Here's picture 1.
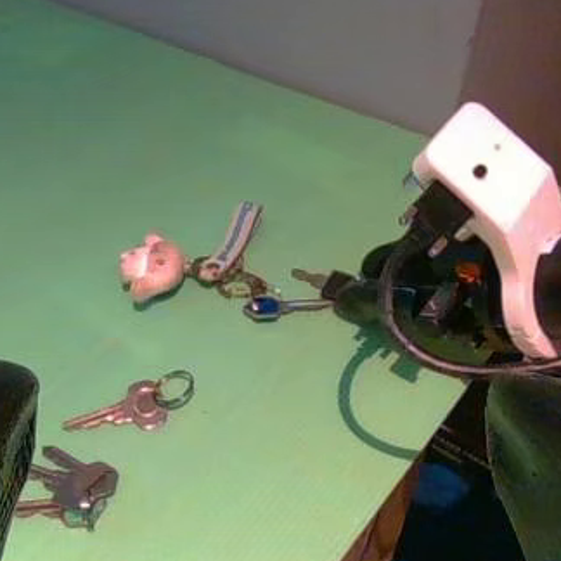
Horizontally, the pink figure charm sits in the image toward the left.
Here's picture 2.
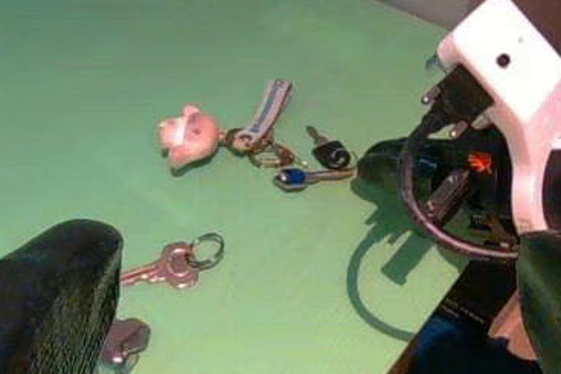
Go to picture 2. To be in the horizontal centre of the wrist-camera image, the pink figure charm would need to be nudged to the right.
